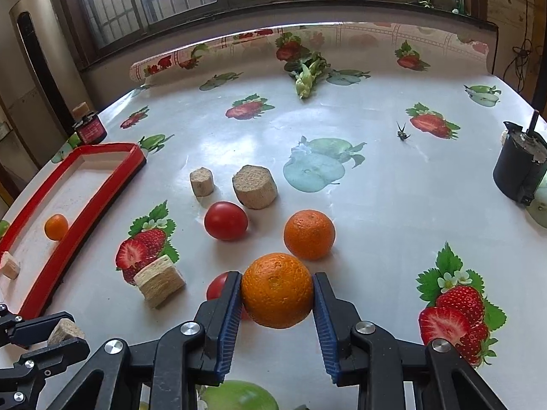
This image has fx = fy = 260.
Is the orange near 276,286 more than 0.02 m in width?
yes
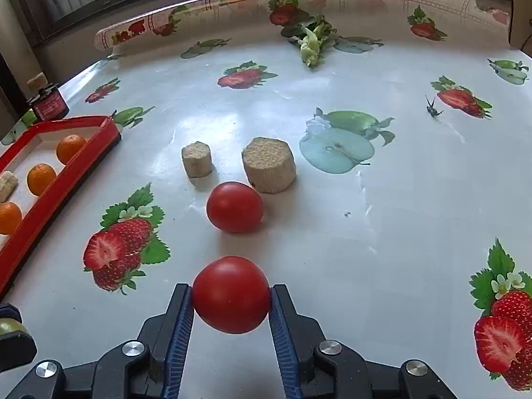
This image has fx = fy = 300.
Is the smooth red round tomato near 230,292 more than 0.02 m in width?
yes
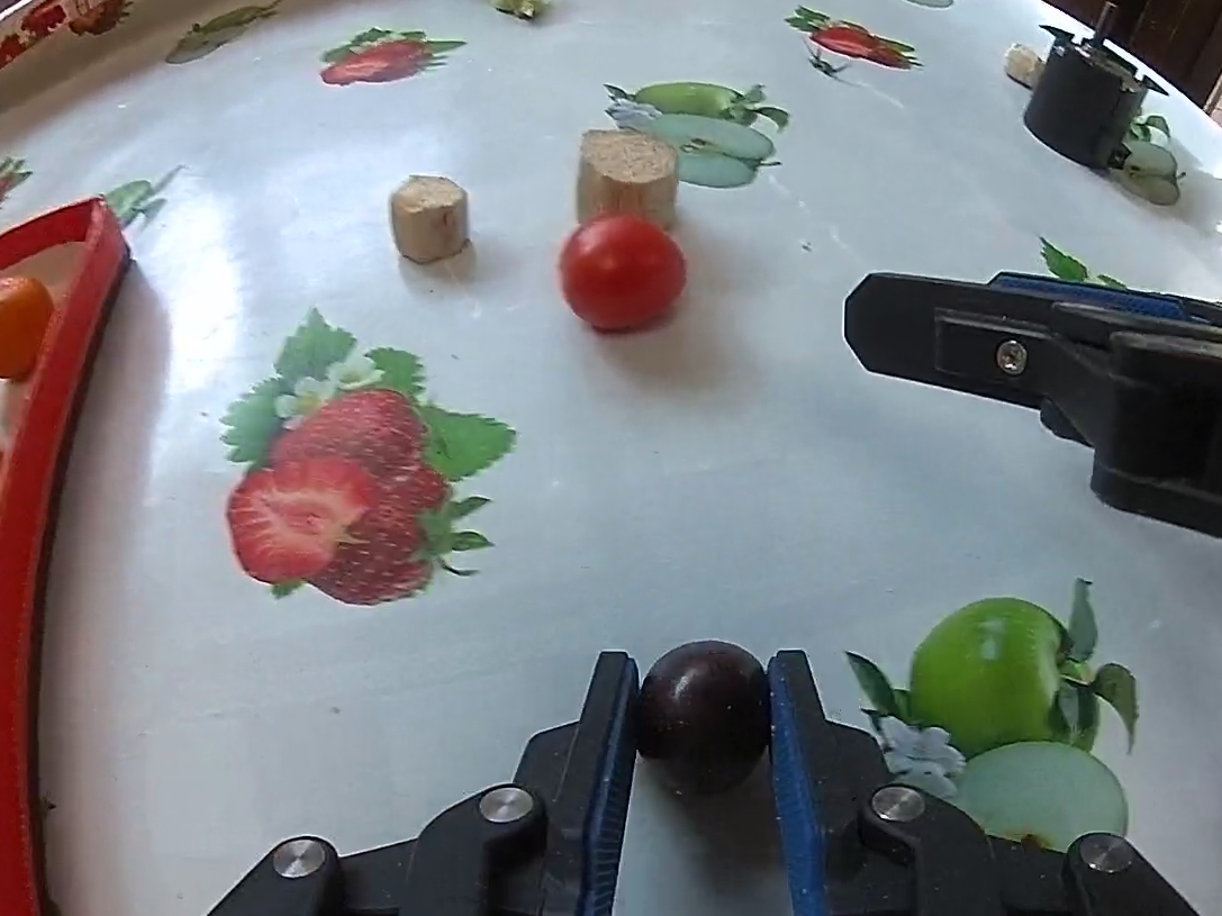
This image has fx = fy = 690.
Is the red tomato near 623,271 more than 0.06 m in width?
no
